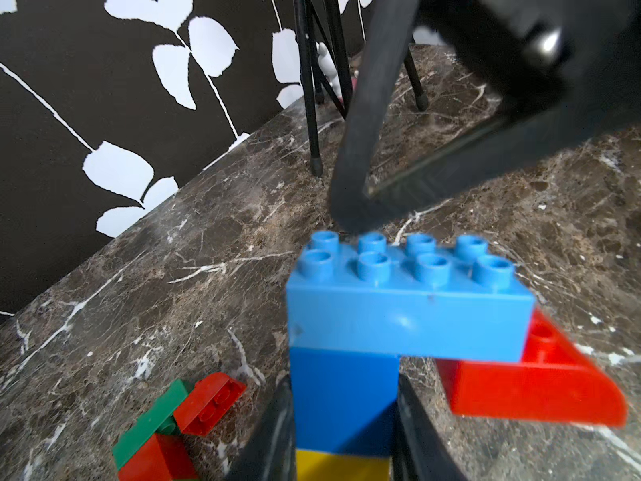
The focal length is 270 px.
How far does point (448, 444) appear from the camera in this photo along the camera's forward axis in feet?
0.622

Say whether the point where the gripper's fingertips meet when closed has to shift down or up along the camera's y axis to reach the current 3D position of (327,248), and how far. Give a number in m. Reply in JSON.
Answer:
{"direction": "up", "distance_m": 0.046}

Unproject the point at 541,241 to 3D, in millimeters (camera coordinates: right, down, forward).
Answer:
(217, 1, 250)

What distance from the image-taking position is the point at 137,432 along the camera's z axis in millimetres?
230

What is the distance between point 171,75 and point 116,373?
15.75 inches

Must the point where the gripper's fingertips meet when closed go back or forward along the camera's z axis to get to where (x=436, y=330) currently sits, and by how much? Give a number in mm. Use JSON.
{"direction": "back", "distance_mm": 28}

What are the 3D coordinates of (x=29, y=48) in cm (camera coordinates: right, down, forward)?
(-34.6, -21.5, 33.8)

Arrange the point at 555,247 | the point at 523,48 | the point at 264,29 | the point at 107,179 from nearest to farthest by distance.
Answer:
the point at 523,48 < the point at 555,247 < the point at 107,179 < the point at 264,29

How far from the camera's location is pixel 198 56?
0.449m

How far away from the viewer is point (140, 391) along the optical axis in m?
0.286

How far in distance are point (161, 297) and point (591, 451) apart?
419 millimetres

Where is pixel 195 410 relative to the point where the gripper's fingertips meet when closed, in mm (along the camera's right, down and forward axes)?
(-105, 78, 129)

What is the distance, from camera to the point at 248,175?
0.456m

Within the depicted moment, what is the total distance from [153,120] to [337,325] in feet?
1.664

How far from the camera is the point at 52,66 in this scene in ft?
1.166

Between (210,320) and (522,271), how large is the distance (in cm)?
32.3

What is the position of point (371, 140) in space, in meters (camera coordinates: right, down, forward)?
(0.014, -0.026, 0.072)

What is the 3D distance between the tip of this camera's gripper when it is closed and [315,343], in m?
0.031

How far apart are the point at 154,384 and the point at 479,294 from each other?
0.326 m

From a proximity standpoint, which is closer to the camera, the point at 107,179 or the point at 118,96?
the point at 118,96

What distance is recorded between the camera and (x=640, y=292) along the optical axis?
20.3 centimetres

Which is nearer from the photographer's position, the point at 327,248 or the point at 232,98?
the point at 327,248

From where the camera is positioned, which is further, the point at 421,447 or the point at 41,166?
the point at 41,166

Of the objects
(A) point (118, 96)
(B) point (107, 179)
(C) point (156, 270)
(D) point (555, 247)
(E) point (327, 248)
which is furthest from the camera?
(B) point (107, 179)

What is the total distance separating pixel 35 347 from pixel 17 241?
0.149m

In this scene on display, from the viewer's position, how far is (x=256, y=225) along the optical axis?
0.379 m

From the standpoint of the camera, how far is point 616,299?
20.6 cm
